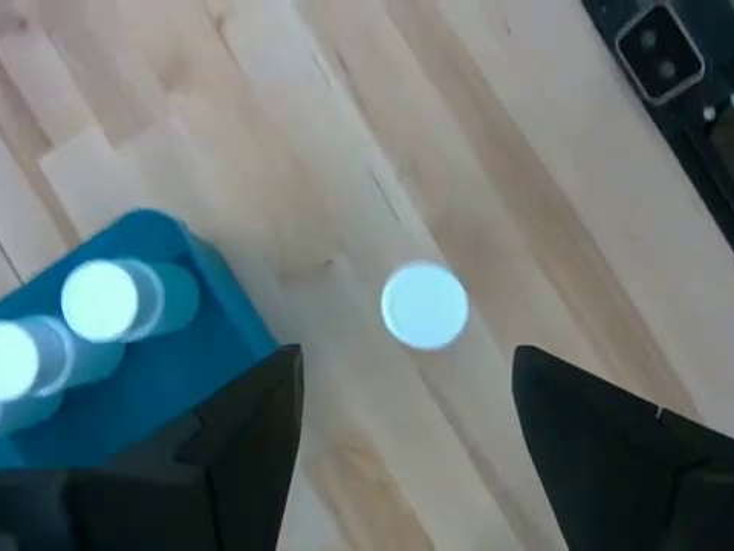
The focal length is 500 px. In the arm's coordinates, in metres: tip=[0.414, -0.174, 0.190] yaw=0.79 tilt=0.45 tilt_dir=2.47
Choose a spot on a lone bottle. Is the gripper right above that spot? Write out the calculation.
Lone bottle: pixel (424, 306)
Going straight down, the gripper lands at: (400, 344)
Offset right in the image ≈ 0.009 m
Offset up in the image ≈ 0.018 m
Image right, in the arm's axes = (cos(yaw), sin(yaw)) = (cos(0.79), sin(0.79)) = (0.704, 0.710)
Image up, in the arm's axes = (-sin(yaw), cos(yaw)) = (-0.710, 0.704)
Move = offset right × image right + offset up × image up = 0.009 × (0.704, 0.710) + 0.018 × (-0.710, 0.704) = (-0.006, 0.019) m
New position = tip + move = (0.414, -0.174) + (-0.006, 0.019) = (0.408, -0.155) m
Distance to move = √((-0.006)² + 0.019²) = 0.01992 m
Lined up (within 0.02 m)? 0.01992 < 0.02, so yes
